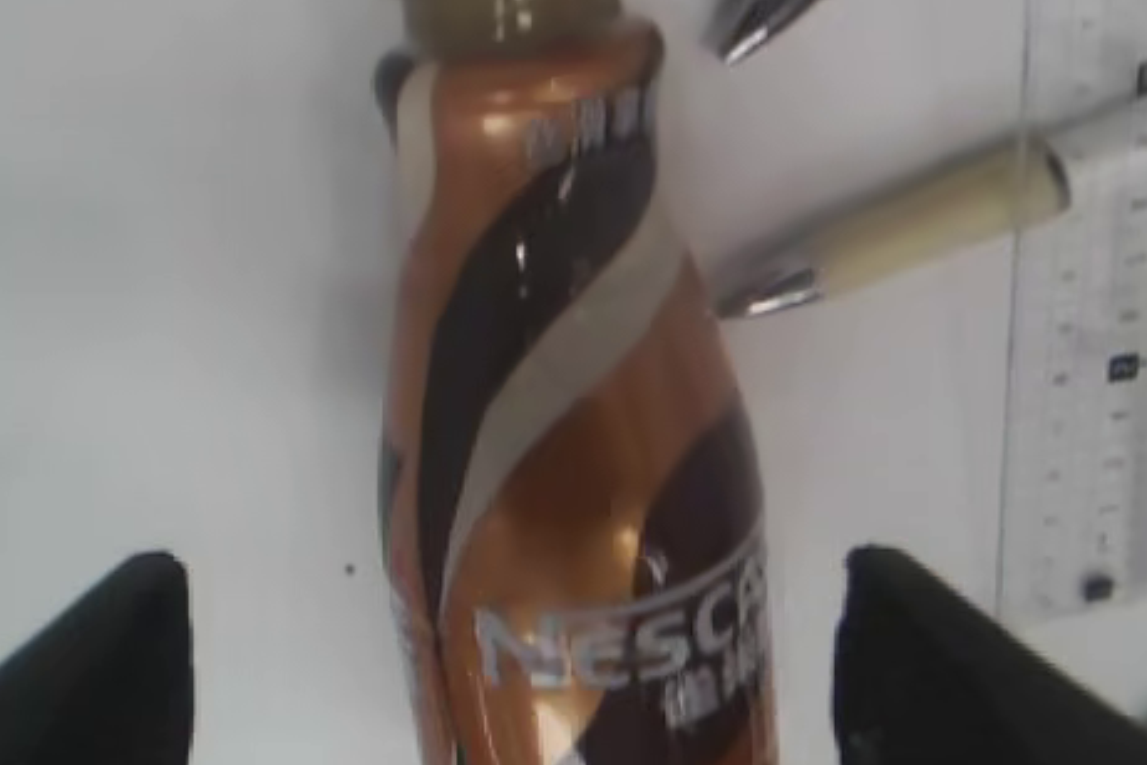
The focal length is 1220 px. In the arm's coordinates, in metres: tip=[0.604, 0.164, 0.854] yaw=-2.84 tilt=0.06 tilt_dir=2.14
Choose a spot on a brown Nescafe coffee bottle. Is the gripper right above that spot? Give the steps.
Brown Nescafe coffee bottle: pixel (577, 557)
Going straight down, the gripper lands at: (509, 445)
Gap right in the image: about 0.009 m
Gap up in the image: about -0.014 m
Image right, in the arm's axes = (cos(yaw), sin(yaw)) = (cos(-2.84), sin(-2.84)) = (-0.955, -0.297)
Image up, in the arm's axes = (-sin(yaw), cos(yaw)) = (0.297, -0.955)
Move = gap right * image right + gap up * image up = 0.009 * (-0.955, -0.297) + (-0.014) * (0.297, -0.955) = (-0.013, 0.011) m
Goal = tip + move = (0.604, 0.164) + (-0.013, 0.011) = (0.591, 0.175) m
Length of the move = sqrt((-0.013)^2 + 0.011^2) = 0.017 m
Lined up (within 0.02 m)? 0.017 < 0.02, so yes
